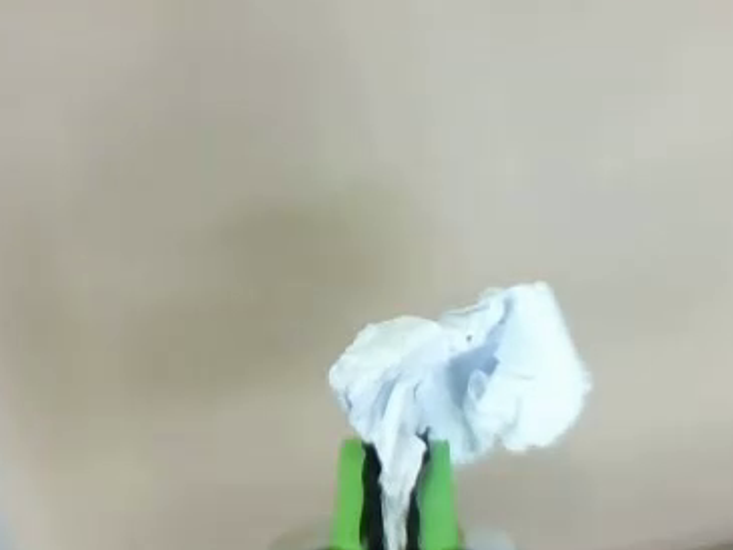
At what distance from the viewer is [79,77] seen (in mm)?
196

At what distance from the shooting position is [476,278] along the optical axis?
231mm

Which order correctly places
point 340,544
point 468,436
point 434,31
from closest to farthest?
point 340,544 → point 468,436 → point 434,31

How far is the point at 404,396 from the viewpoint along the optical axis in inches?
5.25

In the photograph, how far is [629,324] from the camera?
0.24 m

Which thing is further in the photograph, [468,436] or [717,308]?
[717,308]

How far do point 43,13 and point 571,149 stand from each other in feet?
0.55

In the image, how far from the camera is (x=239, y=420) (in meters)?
0.24

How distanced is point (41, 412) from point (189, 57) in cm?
12.7

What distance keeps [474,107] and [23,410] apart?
0.18 metres

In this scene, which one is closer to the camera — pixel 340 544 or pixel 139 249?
pixel 340 544

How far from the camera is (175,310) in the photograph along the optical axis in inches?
8.75

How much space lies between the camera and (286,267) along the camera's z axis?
22.3cm

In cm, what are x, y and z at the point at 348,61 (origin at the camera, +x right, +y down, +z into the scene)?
(-0.5, -6.2, 20.6)

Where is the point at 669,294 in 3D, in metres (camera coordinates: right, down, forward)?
(0.107, 0.006, 0.242)

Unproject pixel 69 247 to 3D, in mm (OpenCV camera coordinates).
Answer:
(-92, -9, 212)

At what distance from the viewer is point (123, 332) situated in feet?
0.73

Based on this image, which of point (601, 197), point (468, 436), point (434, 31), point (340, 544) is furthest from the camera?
point (601, 197)

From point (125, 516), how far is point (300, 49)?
171mm

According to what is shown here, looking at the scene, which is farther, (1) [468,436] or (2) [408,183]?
(2) [408,183]

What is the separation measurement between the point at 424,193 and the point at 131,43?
9.9cm

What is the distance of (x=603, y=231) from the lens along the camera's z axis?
0.759 feet

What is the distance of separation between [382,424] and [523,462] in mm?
140
